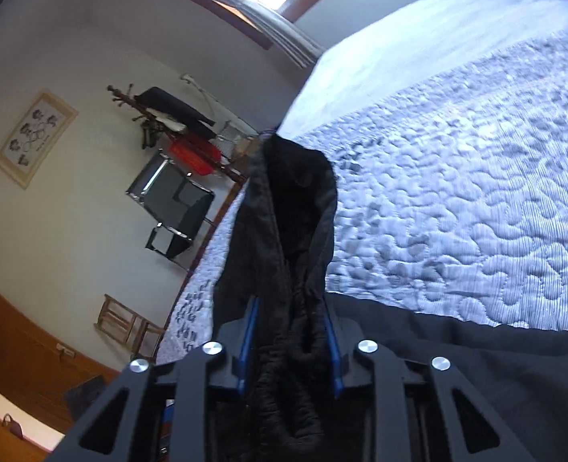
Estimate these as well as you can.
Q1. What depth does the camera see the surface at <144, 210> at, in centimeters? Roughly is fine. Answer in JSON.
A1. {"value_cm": 208}

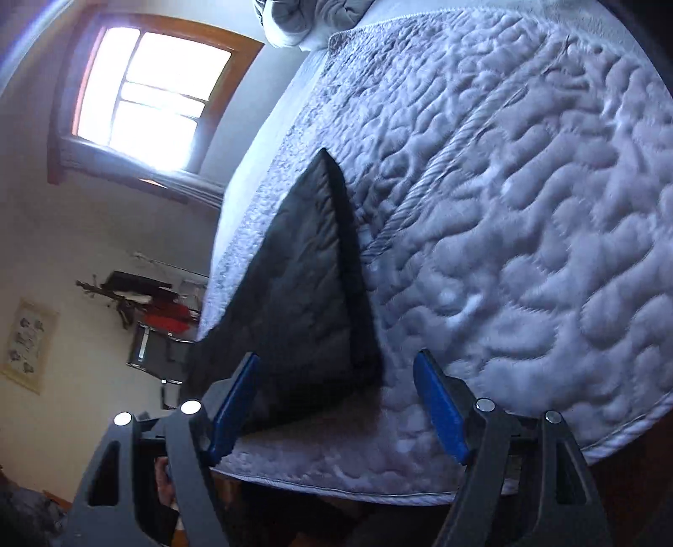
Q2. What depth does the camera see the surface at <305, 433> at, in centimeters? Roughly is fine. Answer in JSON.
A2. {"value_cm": 17}

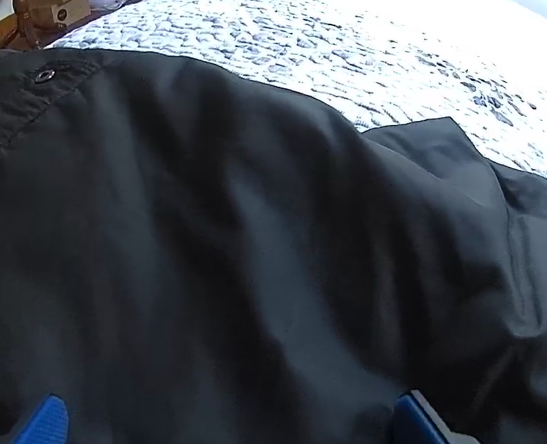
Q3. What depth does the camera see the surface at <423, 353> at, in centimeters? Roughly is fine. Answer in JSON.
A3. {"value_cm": 12}

